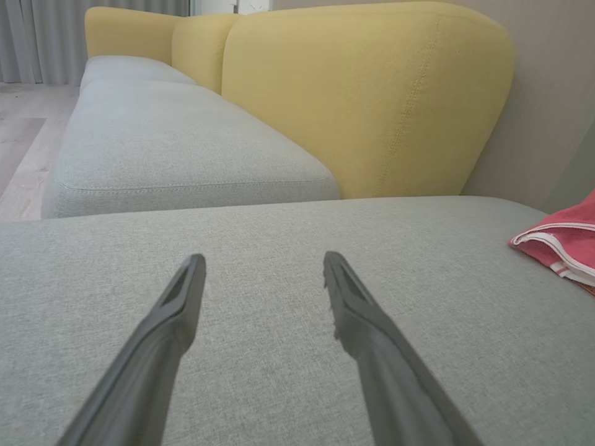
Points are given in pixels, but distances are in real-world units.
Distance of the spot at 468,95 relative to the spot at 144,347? Roughly 73 cm
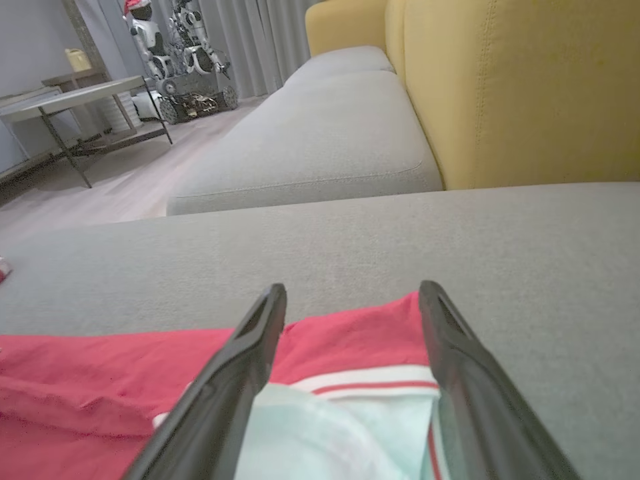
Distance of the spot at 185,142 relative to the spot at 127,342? Roughly 255 cm
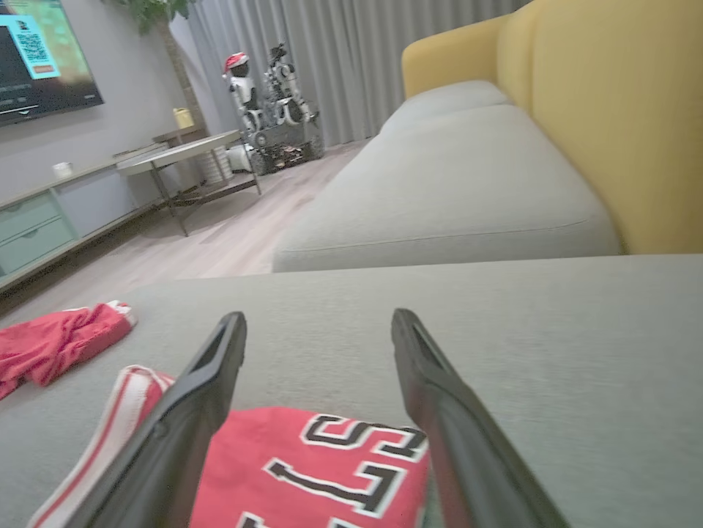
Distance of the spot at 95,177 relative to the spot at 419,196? Roughly 238 cm
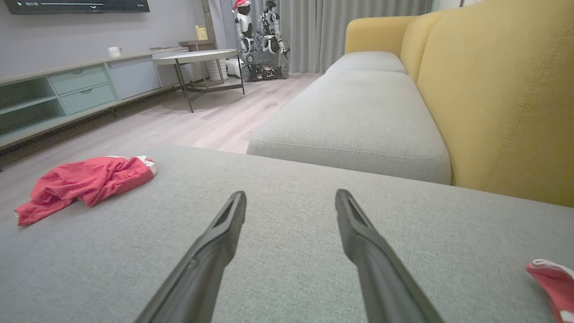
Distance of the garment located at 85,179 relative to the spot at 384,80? Roughly 119 cm
